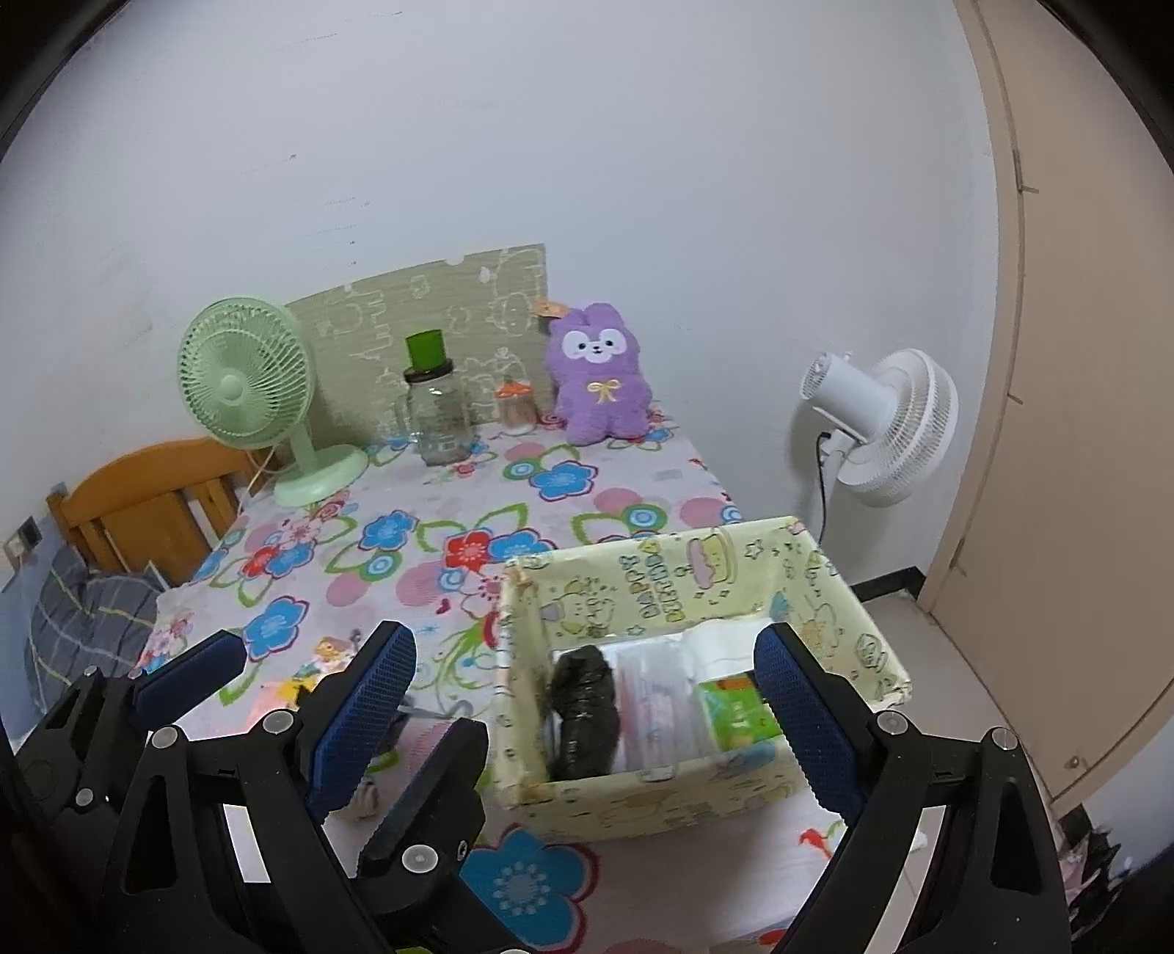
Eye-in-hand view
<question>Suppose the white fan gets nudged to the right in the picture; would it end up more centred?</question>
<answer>no</answer>
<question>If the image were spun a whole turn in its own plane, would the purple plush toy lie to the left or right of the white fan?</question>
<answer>left</answer>
